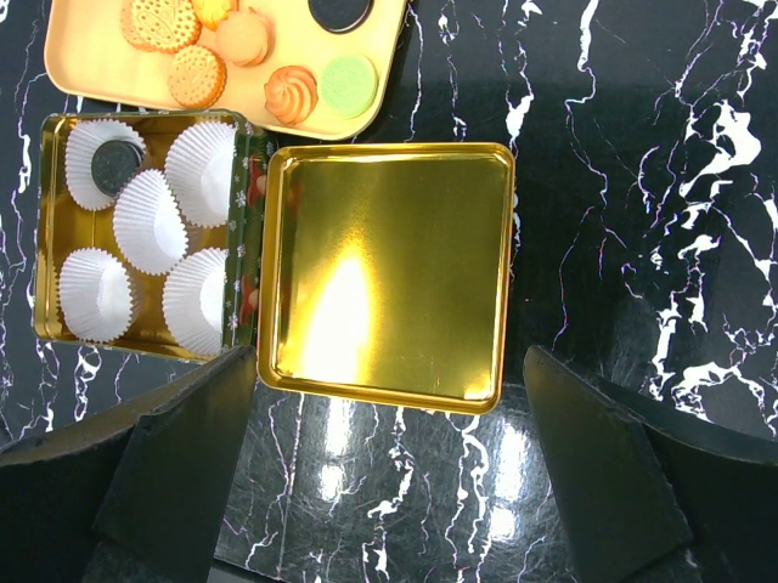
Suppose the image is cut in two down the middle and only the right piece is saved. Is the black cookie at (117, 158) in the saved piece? no
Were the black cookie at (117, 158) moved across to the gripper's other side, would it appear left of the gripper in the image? no
